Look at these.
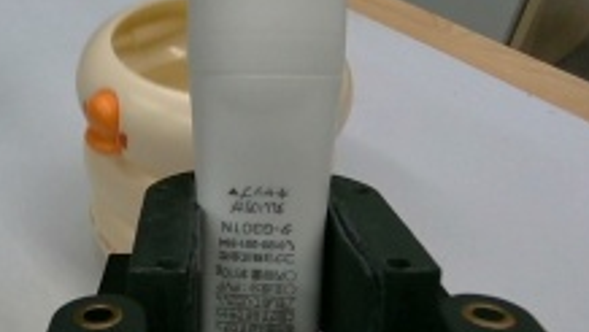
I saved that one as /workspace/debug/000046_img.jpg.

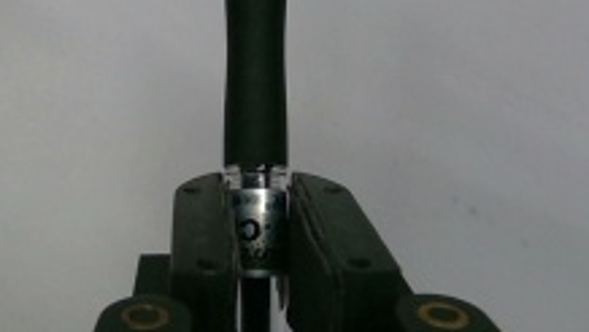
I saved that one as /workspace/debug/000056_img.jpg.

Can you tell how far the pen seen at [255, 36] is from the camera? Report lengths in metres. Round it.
0.10 m.
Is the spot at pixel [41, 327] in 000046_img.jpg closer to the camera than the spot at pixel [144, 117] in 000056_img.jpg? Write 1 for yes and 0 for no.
0
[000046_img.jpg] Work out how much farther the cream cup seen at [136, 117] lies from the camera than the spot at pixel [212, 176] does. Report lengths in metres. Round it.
0.09 m.
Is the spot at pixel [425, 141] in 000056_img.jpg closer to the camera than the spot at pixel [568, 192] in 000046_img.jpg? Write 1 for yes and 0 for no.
1
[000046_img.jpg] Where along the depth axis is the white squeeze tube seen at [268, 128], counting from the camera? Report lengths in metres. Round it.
0.09 m.
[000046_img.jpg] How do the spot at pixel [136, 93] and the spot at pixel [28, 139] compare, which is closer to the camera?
The spot at pixel [136, 93].
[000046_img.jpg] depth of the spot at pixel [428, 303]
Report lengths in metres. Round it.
0.08 m.
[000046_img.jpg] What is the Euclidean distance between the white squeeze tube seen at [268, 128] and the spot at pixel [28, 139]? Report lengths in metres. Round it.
0.26 m.
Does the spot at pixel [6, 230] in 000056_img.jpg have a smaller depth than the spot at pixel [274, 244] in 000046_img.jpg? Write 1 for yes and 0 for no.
0
